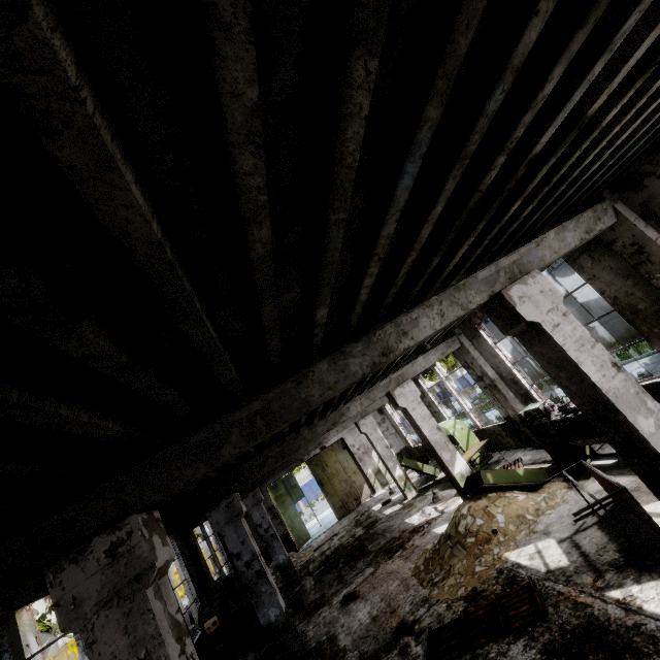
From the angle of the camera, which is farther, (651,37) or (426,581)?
(426,581)

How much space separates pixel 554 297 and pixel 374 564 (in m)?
9.46

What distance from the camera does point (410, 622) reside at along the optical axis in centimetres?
635

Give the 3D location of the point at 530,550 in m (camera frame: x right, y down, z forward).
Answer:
(3.72, 4.08, 6.11)

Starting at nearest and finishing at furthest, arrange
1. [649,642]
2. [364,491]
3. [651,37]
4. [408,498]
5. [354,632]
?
[651,37]
[649,642]
[354,632]
[408,498]
[364,491]

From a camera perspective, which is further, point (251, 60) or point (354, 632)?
point (354, 632)

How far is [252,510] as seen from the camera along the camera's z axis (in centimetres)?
1372

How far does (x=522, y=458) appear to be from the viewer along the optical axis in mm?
10586

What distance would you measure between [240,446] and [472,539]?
6.30 metres

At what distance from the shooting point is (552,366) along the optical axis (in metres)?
4.77

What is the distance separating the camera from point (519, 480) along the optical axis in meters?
8.01

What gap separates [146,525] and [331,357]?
2.56 m

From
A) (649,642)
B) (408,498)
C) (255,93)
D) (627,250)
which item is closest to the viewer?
(255,93)

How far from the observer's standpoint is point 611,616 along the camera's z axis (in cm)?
402

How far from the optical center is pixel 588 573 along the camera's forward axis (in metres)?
4.80

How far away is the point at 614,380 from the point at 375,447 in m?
12.0

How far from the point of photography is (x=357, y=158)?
1693 millimetres

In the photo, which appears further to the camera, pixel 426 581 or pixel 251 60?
pixel 426 581

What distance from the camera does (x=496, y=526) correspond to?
7.11 m

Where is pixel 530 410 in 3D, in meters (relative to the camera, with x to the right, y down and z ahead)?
(5.14, 2.08, 8.46)

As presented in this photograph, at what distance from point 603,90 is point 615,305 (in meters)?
5.70

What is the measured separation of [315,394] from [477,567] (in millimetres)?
5681

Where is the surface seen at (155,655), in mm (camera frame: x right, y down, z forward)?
(-1492, 2777, 2816)
